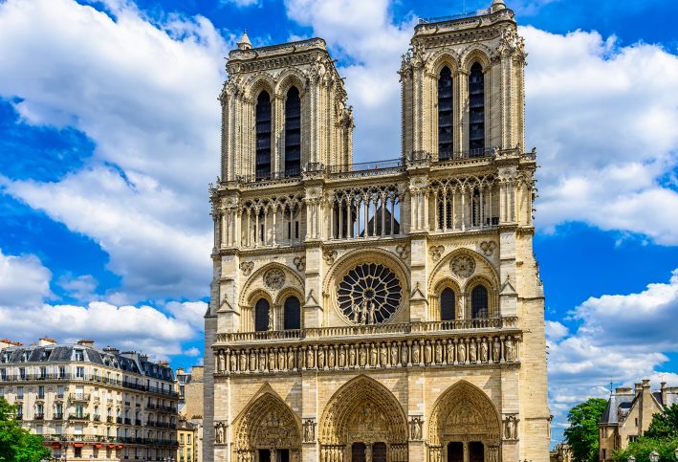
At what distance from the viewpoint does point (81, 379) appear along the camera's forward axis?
2452 inches

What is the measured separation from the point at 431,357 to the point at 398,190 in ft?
33.7

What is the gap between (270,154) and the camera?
56.9m

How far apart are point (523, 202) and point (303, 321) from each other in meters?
14.4

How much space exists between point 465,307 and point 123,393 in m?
29.9

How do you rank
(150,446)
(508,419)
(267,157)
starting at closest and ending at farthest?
(508,419), (267,157), (150,446)

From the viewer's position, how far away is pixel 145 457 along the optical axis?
225ft

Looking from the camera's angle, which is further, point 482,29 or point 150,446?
point 150,446

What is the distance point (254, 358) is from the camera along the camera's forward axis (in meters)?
52.1

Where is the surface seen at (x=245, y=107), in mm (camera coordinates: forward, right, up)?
(56974, -5976, 7865)

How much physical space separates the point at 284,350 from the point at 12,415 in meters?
17.1

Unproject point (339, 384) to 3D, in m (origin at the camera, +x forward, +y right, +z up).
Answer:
(50.14, 0.00, -8.64)

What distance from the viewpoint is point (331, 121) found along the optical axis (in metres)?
57.3

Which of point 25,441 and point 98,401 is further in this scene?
point 98,401

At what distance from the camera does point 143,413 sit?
69861 millimetres

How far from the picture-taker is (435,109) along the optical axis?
177 feet

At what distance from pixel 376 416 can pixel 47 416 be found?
83.3 ft

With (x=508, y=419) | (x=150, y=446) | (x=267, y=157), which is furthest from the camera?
(x=150, y=446)

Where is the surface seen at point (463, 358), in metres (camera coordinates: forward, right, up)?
(48.42, 6.77, -6.93)

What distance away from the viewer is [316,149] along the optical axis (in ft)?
179

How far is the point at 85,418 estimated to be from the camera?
61.4 meters

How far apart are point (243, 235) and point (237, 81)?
10.1m
